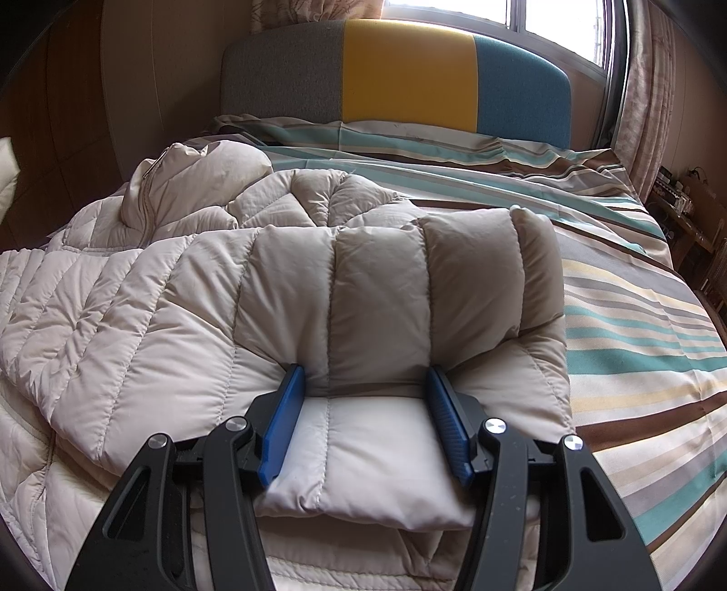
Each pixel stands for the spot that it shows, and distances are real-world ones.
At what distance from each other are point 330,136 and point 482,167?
389 millimetres

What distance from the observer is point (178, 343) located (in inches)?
3.80

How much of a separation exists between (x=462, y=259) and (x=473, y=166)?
2.150 ft

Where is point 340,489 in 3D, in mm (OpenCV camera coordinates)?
(-6, 52, 65)

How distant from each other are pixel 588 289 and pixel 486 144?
2.105ft

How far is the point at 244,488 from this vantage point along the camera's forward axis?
0.183ft

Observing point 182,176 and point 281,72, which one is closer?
point 182,176

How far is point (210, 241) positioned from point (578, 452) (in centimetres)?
16.7

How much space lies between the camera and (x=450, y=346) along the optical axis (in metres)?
0.104

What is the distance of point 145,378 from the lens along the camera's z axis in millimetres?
83

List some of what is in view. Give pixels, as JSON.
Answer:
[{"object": "bed", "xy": [644, 328]}]

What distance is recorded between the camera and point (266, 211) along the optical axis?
17.3cm

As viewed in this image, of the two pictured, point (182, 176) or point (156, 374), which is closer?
point (156, 374)

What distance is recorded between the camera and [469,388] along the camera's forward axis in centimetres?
9.8

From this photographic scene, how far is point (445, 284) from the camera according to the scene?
0.332ft

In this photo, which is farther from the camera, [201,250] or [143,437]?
[201,250]

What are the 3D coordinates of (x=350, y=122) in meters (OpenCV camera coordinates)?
(-0.034, -0.485, 0.639)

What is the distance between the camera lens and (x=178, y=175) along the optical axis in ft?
0.554
